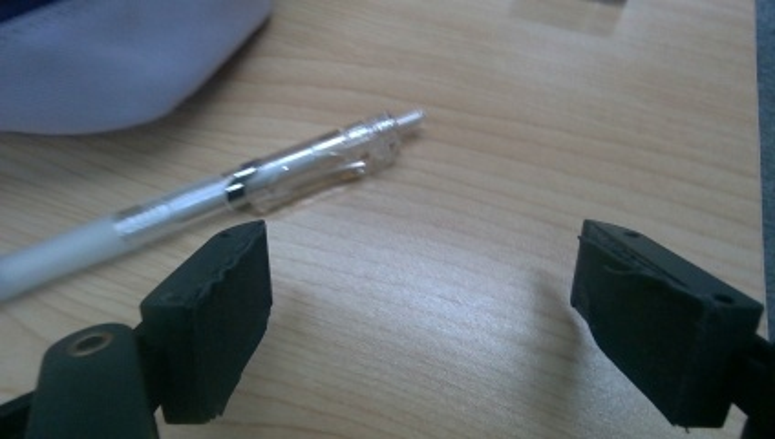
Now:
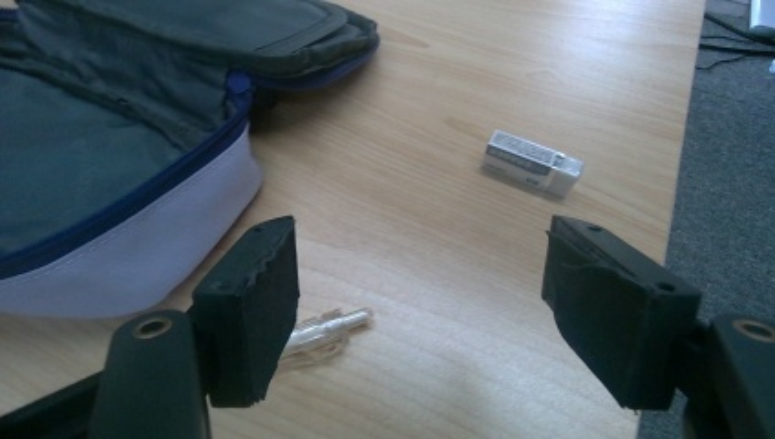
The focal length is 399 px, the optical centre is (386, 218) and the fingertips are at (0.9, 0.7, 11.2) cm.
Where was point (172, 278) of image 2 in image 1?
[174, 88]
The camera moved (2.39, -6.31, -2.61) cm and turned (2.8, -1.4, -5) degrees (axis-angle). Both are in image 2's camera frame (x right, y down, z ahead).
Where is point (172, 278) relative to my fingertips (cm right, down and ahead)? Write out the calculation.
In image 1: (174, 88)
Lens distortion: small
Without the rotation = (174, 88) rotated by (-2.8, 1.4, 5) degrees = (200, 94)
Parallax in y = 94 - 278 = -184 px
Pixels from centre = 94 - 218 = -124 px
Depth = (focal length · move down - pixels from centre · move ahead) / parallax = (399 · (-6.31) - (-124) · (-2.61)) / (-184) = (-2517.69 - 323.64) / (-184) = -2841.33 / (-184) = 15.4 cm
Right of the camera = (x - centre x) · depth / focal length = (172 - 386) · 15.4 / 399 = -8.3 cm
Down from the camera = (y - centre y) · depth / focal length = (278 - 218) · 15.4 / 399 = 2.3 cm
Offset = (right, down, depth) - fingertips = (-8.3, 2.3, 15.4) - (0.9, 0.7, 11.2) = (-9.2, 1.6, 4.2) cm
Would closing now pinch that exact spot? no
